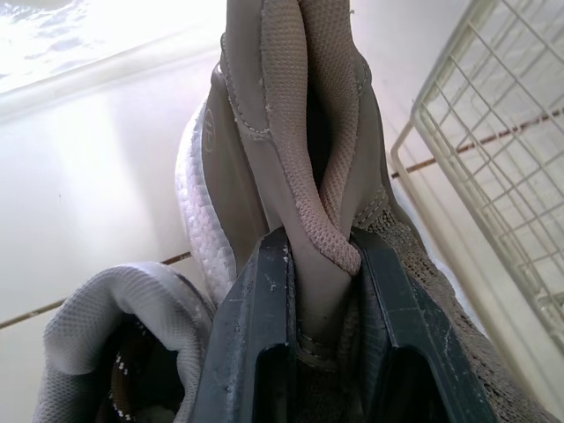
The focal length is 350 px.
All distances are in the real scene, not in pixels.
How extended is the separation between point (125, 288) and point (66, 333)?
0.019 metres

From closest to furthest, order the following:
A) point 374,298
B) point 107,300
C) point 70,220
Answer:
point 374,298, point 107,300, point 70,220

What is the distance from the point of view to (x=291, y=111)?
7.1cm

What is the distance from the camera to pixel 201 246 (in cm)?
11.7

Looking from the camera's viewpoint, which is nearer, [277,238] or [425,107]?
[277,238]

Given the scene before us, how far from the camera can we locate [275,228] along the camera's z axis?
8.1 centimetres

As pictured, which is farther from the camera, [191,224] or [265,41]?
[191,224]

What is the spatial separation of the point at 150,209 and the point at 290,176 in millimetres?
113

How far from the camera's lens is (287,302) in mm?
63

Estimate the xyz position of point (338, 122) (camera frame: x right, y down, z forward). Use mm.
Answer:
(12, -20, 77)

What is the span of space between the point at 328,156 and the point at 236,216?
3.7 centimetres

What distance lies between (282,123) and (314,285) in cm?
3.3

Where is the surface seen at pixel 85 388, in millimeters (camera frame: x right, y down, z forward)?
(-57, 50, 98)

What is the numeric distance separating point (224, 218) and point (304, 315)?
0.048m

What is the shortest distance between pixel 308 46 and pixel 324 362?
6.7 centimetres

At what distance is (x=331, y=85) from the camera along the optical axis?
0.074 m

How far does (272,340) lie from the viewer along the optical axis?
5.8 cm

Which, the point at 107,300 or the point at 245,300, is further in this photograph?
the point at 107,300

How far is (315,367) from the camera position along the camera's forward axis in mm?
76

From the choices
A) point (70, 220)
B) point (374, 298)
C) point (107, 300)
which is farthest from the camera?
point (70, 220)

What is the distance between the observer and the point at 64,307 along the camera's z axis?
0.296ft

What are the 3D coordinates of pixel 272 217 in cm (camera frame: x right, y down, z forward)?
(-0.3, 0.1, 8.1)

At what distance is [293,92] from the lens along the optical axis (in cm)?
6.9
